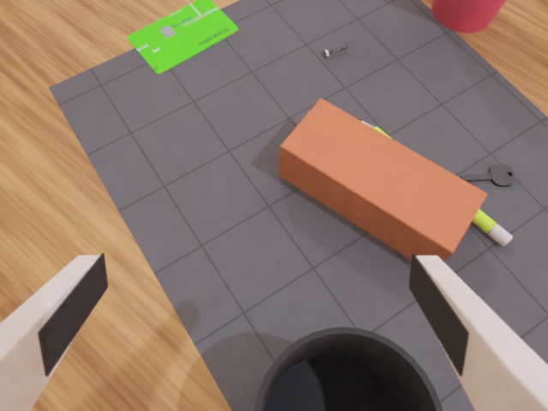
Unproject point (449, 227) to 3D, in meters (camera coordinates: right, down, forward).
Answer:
(0.112, 0.014, 0.299)

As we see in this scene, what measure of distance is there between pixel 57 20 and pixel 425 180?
35.3cm

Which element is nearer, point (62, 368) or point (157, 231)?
point (62, 368)

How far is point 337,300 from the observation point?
1.055 feet

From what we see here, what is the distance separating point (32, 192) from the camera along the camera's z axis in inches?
13.96

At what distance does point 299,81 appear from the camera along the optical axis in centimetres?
40.1

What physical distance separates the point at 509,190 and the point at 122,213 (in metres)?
0.29

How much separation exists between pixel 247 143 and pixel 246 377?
0.576 ft

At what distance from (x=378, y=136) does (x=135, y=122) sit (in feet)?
0.64

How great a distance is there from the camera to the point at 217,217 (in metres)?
0.35

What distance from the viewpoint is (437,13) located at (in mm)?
428

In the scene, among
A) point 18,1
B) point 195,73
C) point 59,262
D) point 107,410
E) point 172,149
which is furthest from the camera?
point 18,1

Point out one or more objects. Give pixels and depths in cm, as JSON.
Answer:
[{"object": "card", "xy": [181, 34], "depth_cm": 42.1}, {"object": "bolt", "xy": [330, 52], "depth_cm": 40.9}, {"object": "block", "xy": [378, 183], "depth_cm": 31.2}, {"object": "key", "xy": [494, 175], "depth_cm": 36.0}]

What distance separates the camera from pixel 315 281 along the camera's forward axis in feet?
1.07

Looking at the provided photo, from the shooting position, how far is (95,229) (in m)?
0.34

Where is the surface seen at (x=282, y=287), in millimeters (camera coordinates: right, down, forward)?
(6, 57, 325)

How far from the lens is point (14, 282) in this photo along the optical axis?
325 millimetres

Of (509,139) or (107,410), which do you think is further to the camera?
(509,139)
